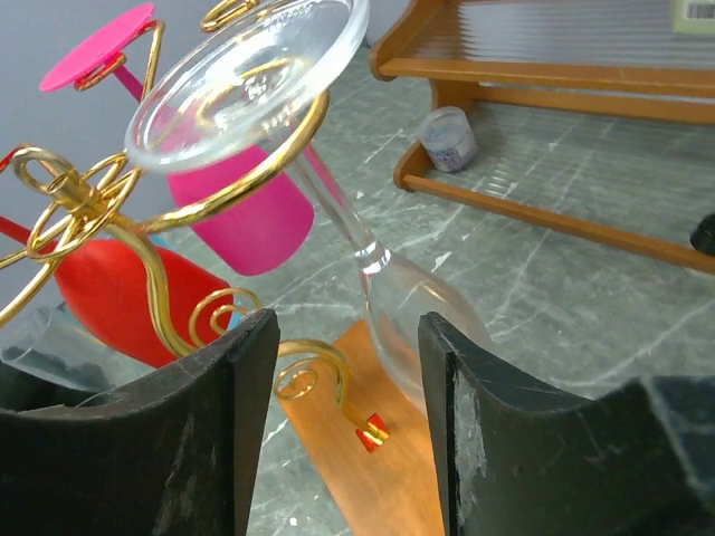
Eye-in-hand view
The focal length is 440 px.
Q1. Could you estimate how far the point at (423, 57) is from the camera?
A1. Depth: 0.448 metres.

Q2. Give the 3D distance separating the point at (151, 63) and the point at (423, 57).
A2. About 0.311 metres apart.

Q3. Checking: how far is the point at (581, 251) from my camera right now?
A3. It's roughly 0.422 metres from the lens.

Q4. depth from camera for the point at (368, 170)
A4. Roughly 0.634 metres from the viewpoint.

